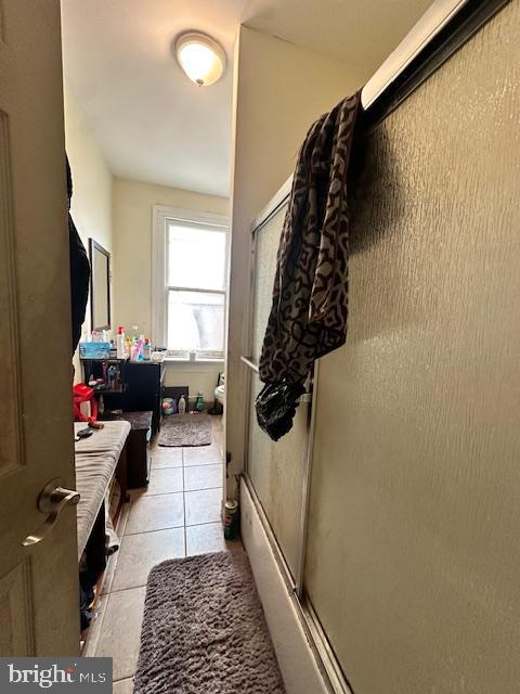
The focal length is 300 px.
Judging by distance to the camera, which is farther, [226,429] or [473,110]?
[226,429]

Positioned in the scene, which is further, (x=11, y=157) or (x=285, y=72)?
(x=285, y=72)

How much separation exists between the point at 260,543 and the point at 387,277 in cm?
125

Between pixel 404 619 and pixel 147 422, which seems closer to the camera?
pixel 404 619

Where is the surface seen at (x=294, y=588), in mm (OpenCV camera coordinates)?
(111, 784, 967)

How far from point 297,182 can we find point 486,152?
0.39m

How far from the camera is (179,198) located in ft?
11.2

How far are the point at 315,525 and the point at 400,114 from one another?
101 centimetres

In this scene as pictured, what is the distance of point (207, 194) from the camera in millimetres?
3504

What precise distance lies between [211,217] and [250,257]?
2.26 m

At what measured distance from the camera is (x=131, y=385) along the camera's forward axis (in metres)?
2.58

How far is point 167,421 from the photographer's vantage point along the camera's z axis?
3.22 m

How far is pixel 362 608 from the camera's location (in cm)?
64

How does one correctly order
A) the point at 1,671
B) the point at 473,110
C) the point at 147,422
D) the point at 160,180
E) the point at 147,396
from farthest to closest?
the point at 160,180 → the point at 147,396 → the point at 147,422 → the point at 1,671 → the point at 473,110

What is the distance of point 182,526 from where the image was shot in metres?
1.74

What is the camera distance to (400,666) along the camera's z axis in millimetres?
538

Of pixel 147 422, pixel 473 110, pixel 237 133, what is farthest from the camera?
pixel 147 422

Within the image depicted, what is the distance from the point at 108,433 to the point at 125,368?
1023mm

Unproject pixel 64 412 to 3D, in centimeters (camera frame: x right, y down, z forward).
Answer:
(-43, 14, 65)

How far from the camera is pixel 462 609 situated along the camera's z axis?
43 cm

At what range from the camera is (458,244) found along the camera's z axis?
1.47 ft

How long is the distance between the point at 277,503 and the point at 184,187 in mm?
3362

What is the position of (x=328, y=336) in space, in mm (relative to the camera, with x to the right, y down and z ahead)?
(152, -23, 659)
